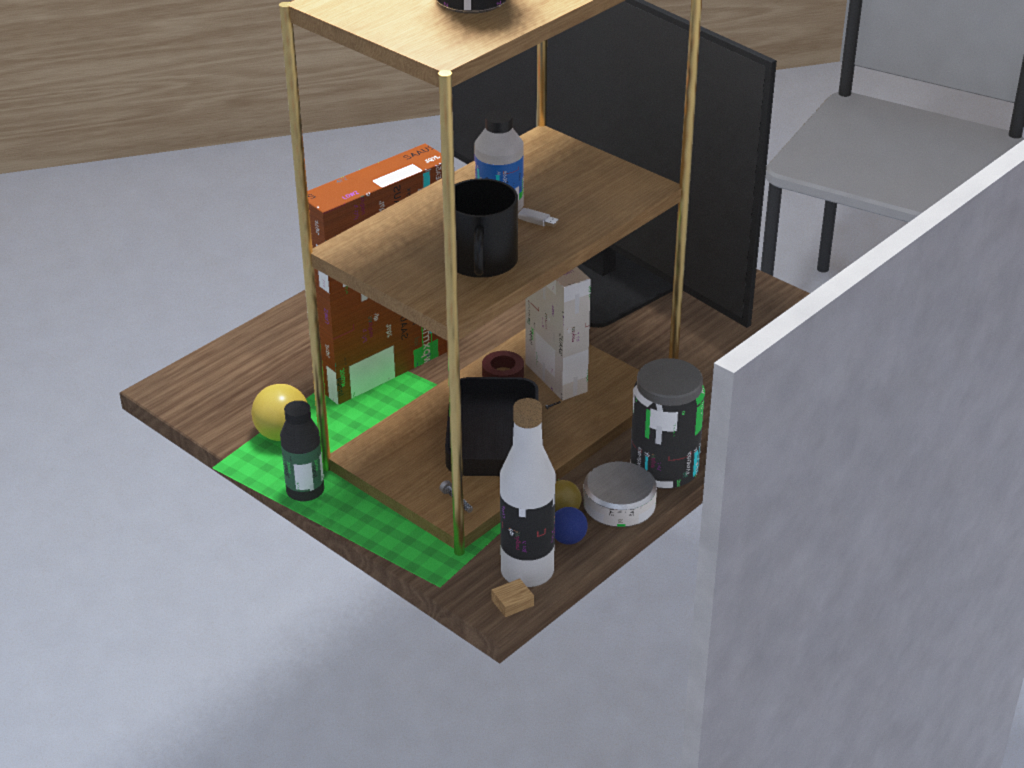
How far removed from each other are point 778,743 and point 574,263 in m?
0.56

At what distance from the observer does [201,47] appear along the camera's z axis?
4.40 m

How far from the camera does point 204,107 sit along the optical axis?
4.50m

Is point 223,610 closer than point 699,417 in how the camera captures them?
No

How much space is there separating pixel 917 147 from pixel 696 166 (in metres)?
1.60

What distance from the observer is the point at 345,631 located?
3.15 metres

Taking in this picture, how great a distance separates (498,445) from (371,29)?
59.9 cm

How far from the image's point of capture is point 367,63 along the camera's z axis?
454.6cm

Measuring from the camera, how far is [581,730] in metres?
2.96

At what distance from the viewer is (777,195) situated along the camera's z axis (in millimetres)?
3565

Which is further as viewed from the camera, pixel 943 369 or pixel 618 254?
pixel 618 254

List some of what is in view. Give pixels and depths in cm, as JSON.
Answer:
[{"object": "jar", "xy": [668, 421], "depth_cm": 199.8}]

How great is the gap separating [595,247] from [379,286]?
0.25 metres

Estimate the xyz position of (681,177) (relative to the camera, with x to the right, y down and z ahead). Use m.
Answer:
(0.196, -0.239, 2.008)

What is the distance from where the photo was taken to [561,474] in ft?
6.82

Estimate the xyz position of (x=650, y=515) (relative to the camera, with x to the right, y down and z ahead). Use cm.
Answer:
(16.1, 15.3, 202.0)

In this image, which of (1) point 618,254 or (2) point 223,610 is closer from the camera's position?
(1) point 618,254

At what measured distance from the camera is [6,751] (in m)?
2.92
